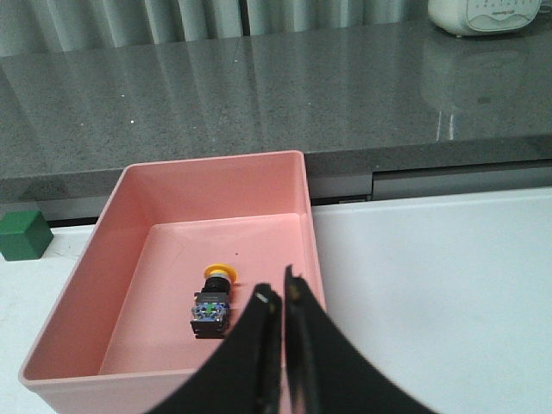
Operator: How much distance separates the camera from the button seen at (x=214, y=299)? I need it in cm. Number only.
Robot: 45.4
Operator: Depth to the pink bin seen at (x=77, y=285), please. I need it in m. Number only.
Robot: 0.410
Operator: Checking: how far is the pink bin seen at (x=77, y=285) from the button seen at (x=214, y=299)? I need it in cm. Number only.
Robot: 13.5
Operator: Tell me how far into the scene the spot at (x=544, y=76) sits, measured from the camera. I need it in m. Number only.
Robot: 0.708
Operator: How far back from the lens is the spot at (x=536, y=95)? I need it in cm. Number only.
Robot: 65.4
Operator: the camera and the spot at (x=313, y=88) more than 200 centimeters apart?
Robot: No.
